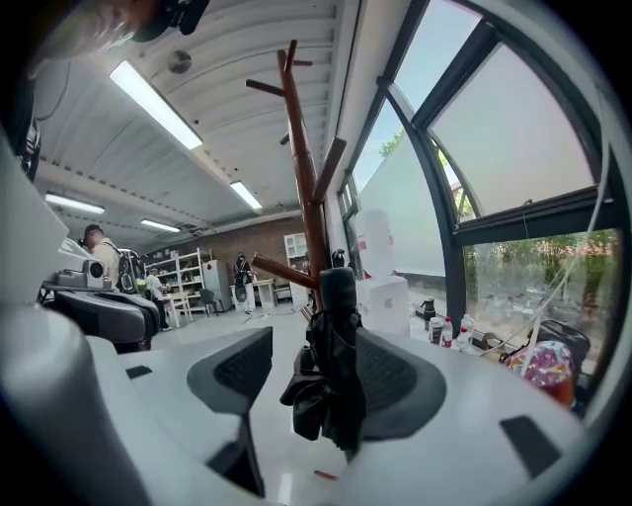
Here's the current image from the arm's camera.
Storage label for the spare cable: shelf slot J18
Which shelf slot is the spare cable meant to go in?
The spare cable should go in shelf slot J18.
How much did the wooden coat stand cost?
The photo can't show what the coat stand cost, so I can't tell.
What is the distance between the camera and the spot at (443,283)? Round it.
1.1 metres.
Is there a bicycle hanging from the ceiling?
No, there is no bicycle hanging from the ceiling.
What depth does the camera see the spot at (351,182) at? Round it.
2.5 metres.
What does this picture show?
A fisheye view of a bright workshop-like room, with a wooden coat stand holding a black folded item, large windows on the right, and people and shelves in the background.
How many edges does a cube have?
Twelve edges
What's the range from the camera to the spot at (276,332)? Round it.
2.2 metres.
Is the umbrella at (331,366) located more distant from the camera compared to the spot at (215,221)?
No.
